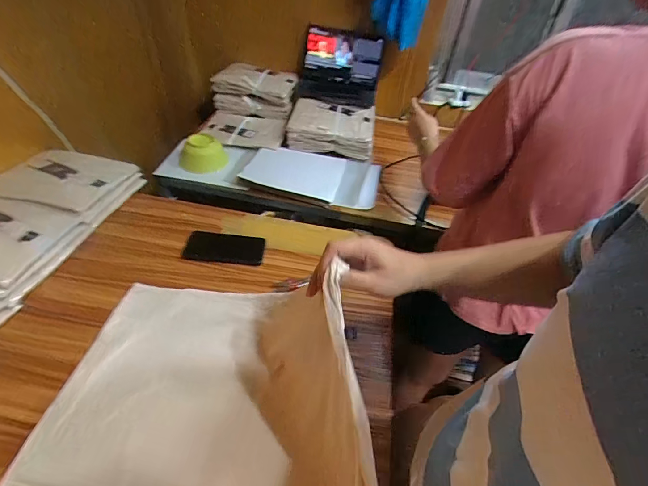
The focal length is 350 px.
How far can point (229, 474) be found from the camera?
46.6 centimetres

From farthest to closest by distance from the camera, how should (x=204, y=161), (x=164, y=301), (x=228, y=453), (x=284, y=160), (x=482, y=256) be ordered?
(x=284, y=160)
(x=204, y=161)
(x=164, y=301)
(x=228, y=453)
(x=482, y=256)

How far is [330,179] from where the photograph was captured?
3.630ft

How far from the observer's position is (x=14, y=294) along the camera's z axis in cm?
58.5

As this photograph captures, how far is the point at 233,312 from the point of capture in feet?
2.085

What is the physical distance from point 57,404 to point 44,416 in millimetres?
19

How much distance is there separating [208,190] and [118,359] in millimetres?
494

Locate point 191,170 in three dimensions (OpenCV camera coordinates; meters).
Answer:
(-0.355, -0.194, 0.935)

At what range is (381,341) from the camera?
640 mm

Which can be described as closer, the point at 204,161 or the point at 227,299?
the point at 227,299

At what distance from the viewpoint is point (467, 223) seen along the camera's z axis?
0.660 metres

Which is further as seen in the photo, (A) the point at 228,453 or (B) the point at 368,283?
(A) the point at 228,453

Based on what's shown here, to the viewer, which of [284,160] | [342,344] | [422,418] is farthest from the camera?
[284,160]

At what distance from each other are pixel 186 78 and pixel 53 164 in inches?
23.70

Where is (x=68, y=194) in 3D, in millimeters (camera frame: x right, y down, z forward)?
(-519, -98, 707)

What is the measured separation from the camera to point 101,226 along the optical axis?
766mm

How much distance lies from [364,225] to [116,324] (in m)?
0.590

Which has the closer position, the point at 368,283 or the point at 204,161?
the point at 368,283

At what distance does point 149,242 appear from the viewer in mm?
750

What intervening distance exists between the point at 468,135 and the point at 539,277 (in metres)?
0.274

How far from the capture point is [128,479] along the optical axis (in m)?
0.452

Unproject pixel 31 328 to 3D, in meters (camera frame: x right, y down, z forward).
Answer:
(-0.491, 0.145, 0.585)

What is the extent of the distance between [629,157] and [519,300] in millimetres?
242
